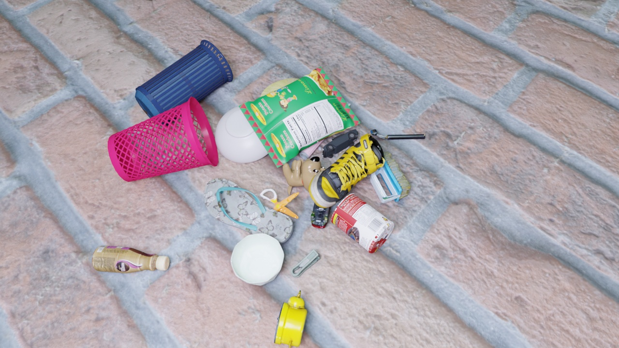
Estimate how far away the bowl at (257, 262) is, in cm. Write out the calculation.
Opposite edges: (230, 259), (284, 259)
Real size across the line of sight ≈ 12.0 cm
Apparent size = 284 - 230 = 54 px
Focal length ≈ 440 px
Distance from the camera = focal length × real size / apparent size = 440 × 12.0 / 54 = 97.8 cm
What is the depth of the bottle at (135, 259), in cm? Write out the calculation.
Opposite edges: (92, 257), (170, 263)
Real size across the line of sight ≈ 17.8 cm
Apparent size = √((170 - 92)² + (263 - 257)²) = 78 px
Distance from the camera = focal length × real size / apparent size = 440 × 17.8 / 78 = 100.4 cm
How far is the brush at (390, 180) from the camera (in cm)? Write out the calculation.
Opposite edges: (384, 151), (408, 191)
Real size across the line of sight ≈ 11.6 cm
Apparent size = √((408 - 384)² + (191 - 151)²) = 47 px
Distance from the camera = focal length × real size / apparent size = 440 × 11.6 / 47 = 108.6 cm
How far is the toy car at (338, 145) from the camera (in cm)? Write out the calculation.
Opposite edges: (322, 153), (358, 133)
Real size across the line of sight ≈ 10.8 cm
Apparent size = √((358 - 322)² + (153 - 133)²) = 41 px
Distance from the camera = focal length × real size / apparent size = 440 × 10.8 / 41 = 115.9 cm
